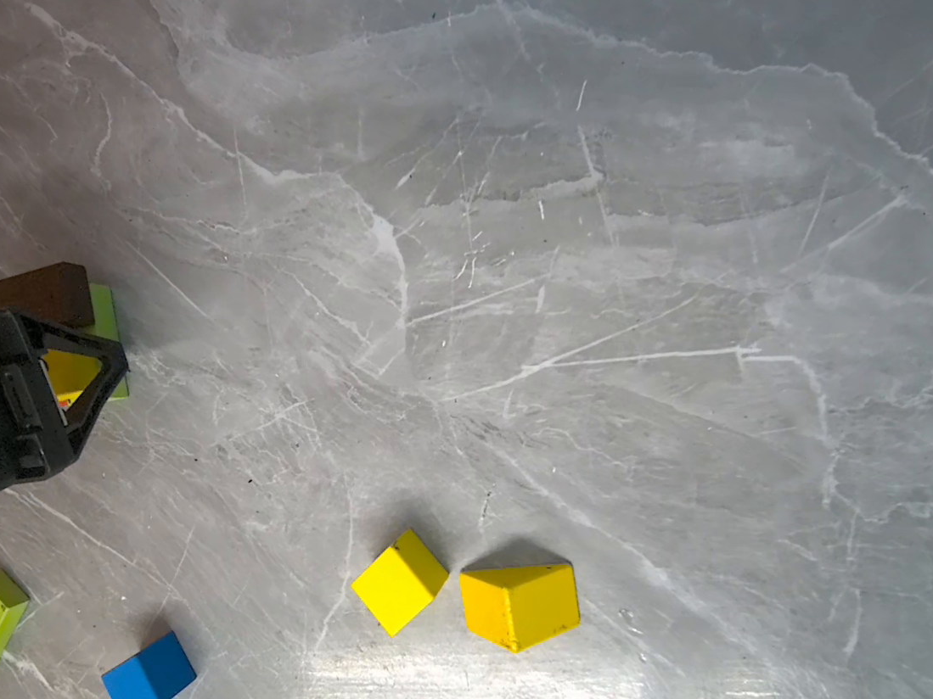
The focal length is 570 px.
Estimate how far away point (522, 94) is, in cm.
25.8
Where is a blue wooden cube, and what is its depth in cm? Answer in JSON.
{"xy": [148, 679], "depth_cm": 30.8}
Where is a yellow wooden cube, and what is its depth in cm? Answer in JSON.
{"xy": [522, 608], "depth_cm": 25.3}
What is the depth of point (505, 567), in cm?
27.6
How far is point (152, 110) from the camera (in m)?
0.310
